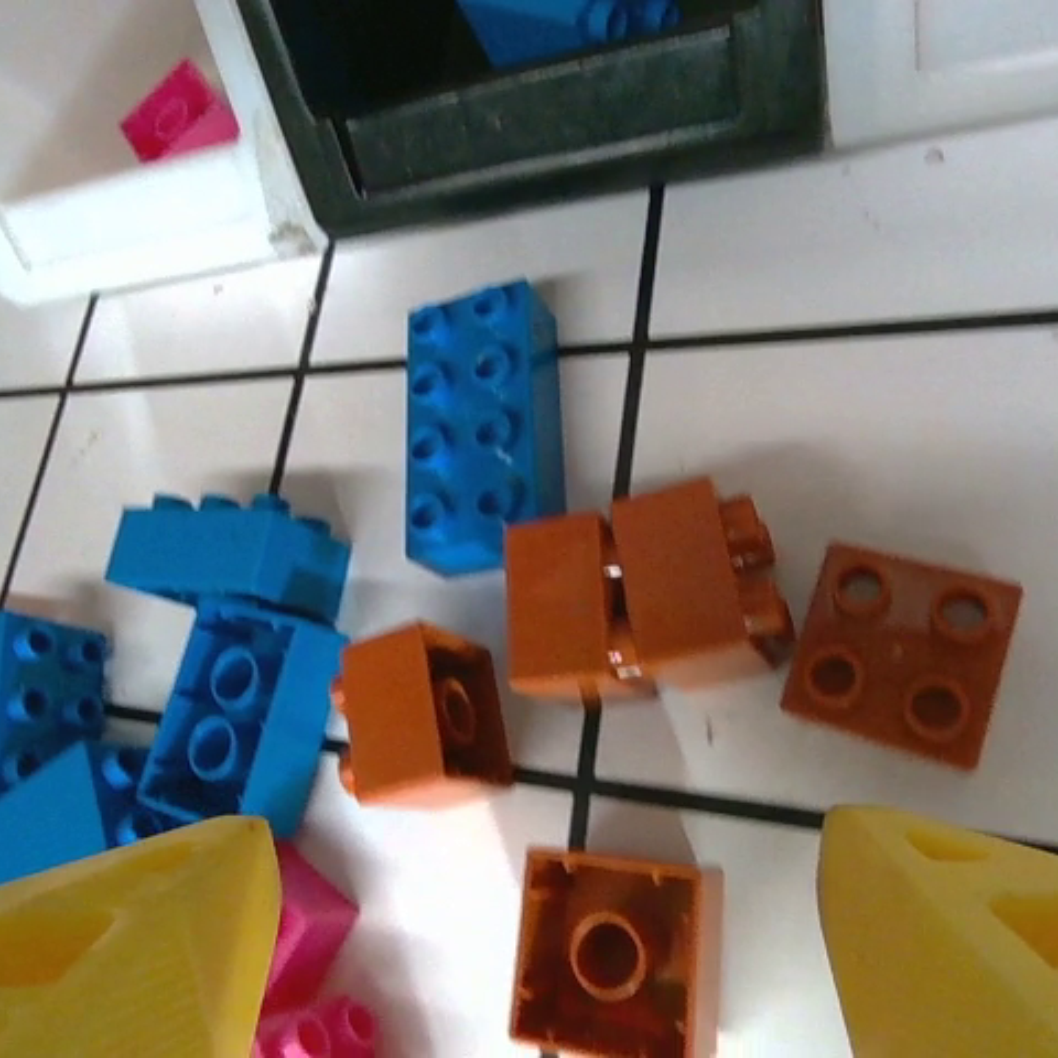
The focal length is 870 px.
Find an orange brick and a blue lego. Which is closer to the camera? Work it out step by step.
Orange brick: pixel (904, 644), depth ≈ 14.3 cm
Blue lego: pixel (179, 552), depth ≈ 20.1 cm
Compare the depths: 14.3 < 20.1
Closer: orange brick
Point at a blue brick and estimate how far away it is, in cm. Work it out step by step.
Position in the image: (483, 351)
Opposite edges: (484, 289), (484, 569)
Span in the image = 569 - 289 = 280 px
True span ≈ 6.4 cm
Depth = focal length × true span / span in the image = 870 × 6.4 / 280 = 19.9 cm
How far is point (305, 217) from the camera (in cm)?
21.5
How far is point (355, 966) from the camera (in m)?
0.186
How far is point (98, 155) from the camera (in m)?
0.289
